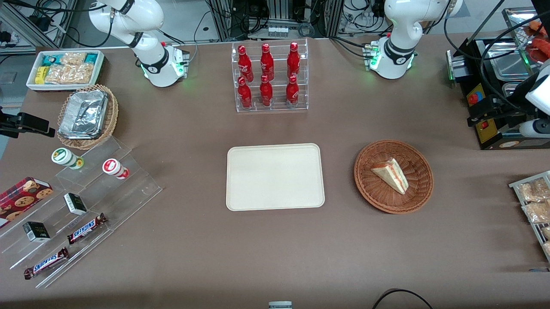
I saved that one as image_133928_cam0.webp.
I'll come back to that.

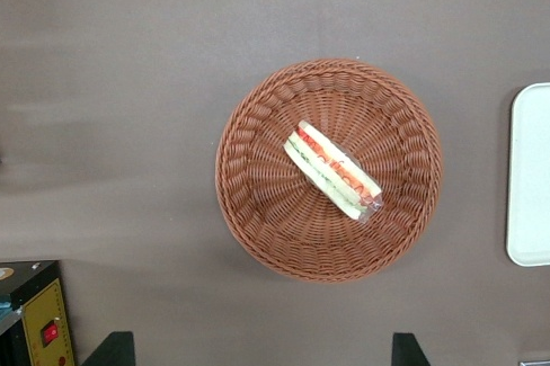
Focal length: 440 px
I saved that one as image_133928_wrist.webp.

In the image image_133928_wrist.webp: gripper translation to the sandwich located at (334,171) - right 0.056 meters, up 0.025 meters, forward 0.367 meters
